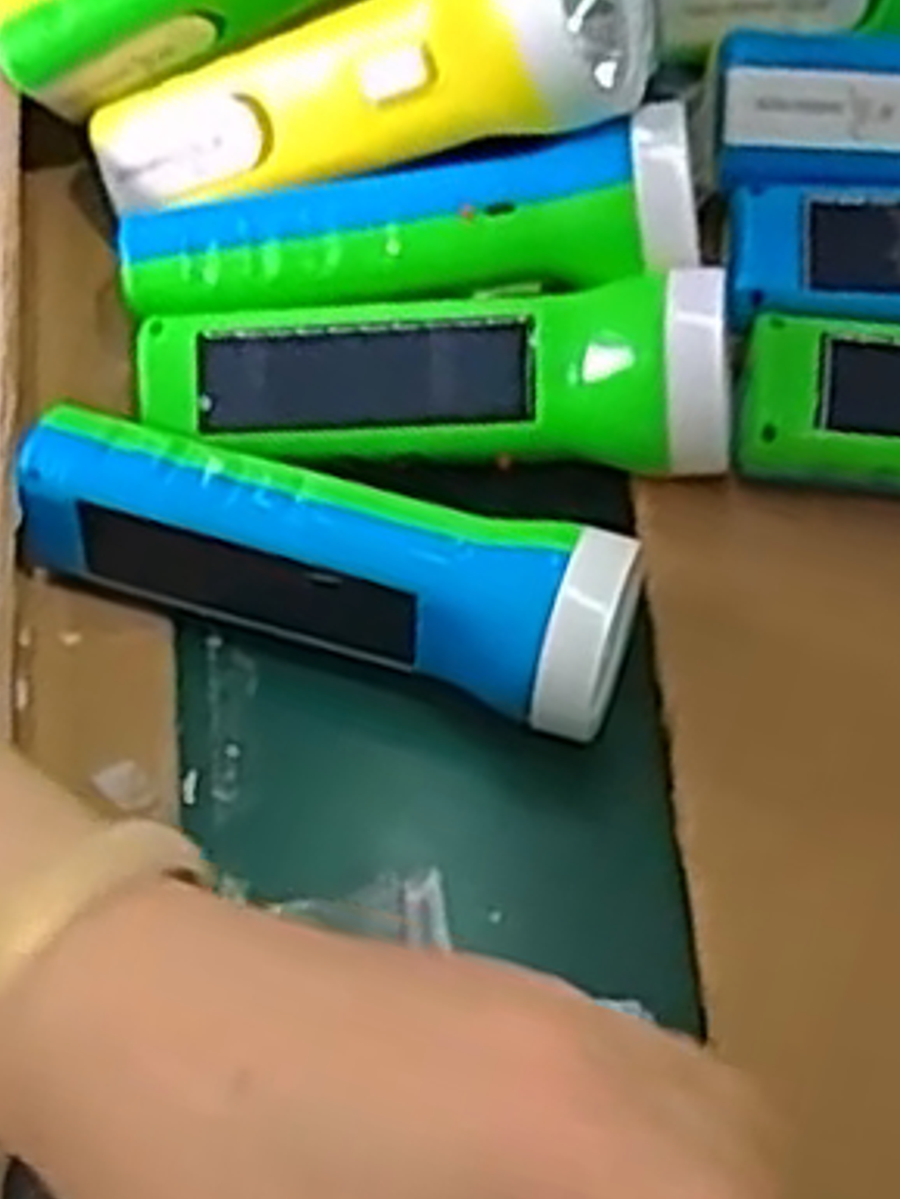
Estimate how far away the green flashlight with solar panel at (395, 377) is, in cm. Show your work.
Opposite edges: (134, 373), (730, 373)
True size ≈ 16.4 cm
Size in the image = 730 - 134 = 596 px
Focal length ≈ 1810 px
Distance from the camera = focal length × true size / size in the image = 1810 × 16.4 / 596 = 49.8 cm
